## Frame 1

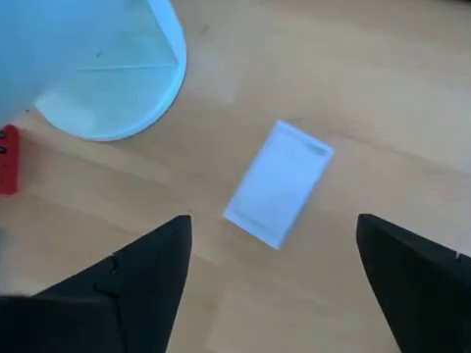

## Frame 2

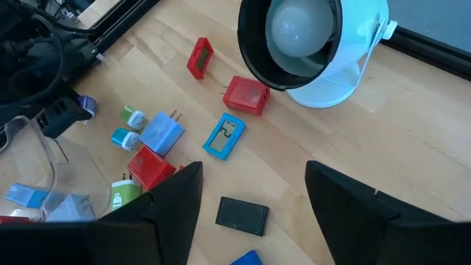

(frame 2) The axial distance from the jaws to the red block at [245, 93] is 9.8 in.
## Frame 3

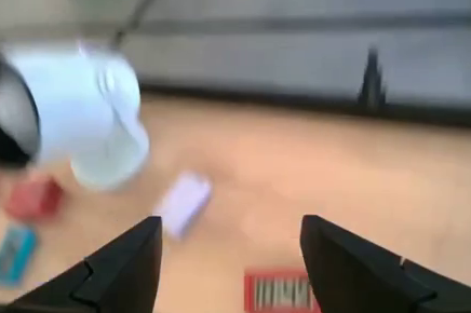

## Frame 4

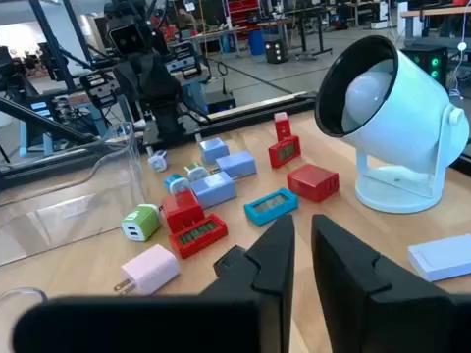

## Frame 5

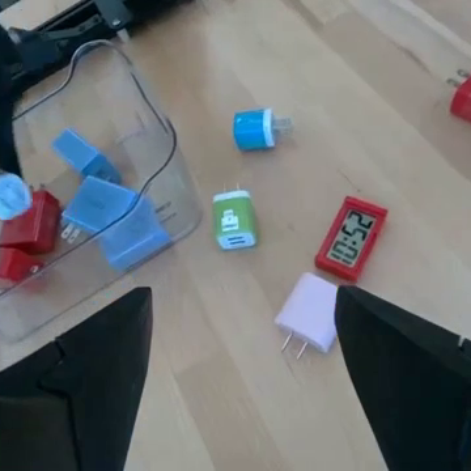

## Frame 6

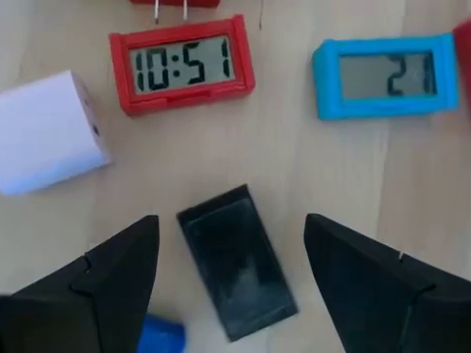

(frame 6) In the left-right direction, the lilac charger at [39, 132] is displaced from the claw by 3.1 in left.
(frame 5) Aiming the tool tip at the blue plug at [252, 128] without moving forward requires 1.1 in right and 0.4 in up.
